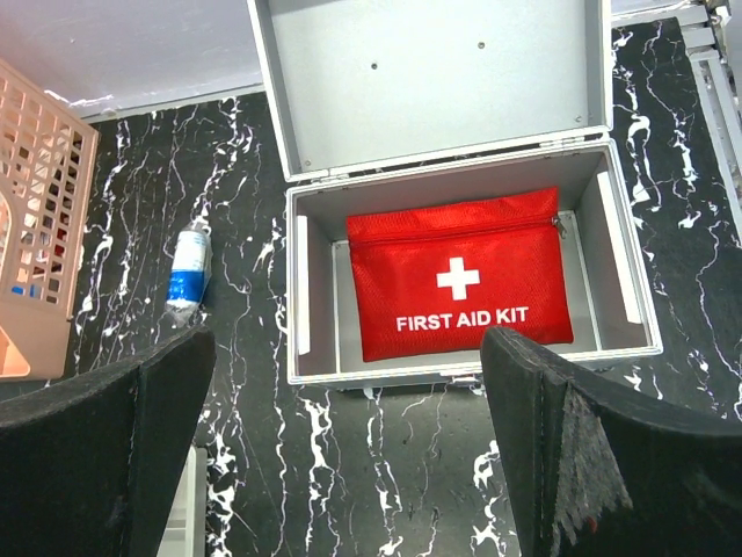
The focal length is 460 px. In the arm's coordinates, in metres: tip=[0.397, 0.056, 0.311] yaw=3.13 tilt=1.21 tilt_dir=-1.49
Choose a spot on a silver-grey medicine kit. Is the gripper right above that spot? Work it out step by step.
Silver-grey medicine kit: pixel (446, 93)
Where the gripper would land: (432, 398)
Offset right in the image ≈ 0.034 m
Offset up in the image ≈ 0.231 m
Image right, in the arm's axes = (cos(yaw), sin(yaw)) = (cos(3.13), sin(3.13)) = (-1.000, 0.012)
Image up, in the arm's axes = (-sin(yaw), cos(yaw)) = (-0.012, -1.000)
Move = offset right * image right + offset up * image up = 0.034 * (-1.000, 0.012) + 0.231 * (-0.012, -1.000) = (-0.037, -0.231) m
New position = tip + move = (0.397, 0.056) + (-0.037, -0.231) = (0.360, -0.175) m
Distance to move = sqrt((-0.037)^2 + (-0.231)^2) = 0.234 m
Lined up (within 0.02 m)? 0.234 >= 0.02, so no
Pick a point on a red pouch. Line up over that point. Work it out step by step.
Red pouch: pixel (458, 279)
Where the gripper would land: (432, 398)
Offset right in the image ≈ 0.031 m
Offset up in the image ≈ 0.096 m
Image right, in the arm's axes = (cos(yaw), sin(yaw)) = (cos(3.13), sin(3.13)) = (-1.000, 0.012)
Image up, in the arm's axes = (-sin(yaw), cos(yaw)) = (-0.012, -1.000)
Move = offset right * image right + offset up * image up = 0.031 * (-1.000, 0.012) + 0.096 * (-0.012, -1.000) = (-0.032, -0.096) m
New position = tip + move = (0.397, 0.056) + (-0.032, -0.096) = (0.365, -0.040) m
Distance to move = sqrt((-0.032)^2 + (-0.096)^2) = 0.101 m
Lined up already (within 0.02 m)? 0.101 >= 0.02, so no
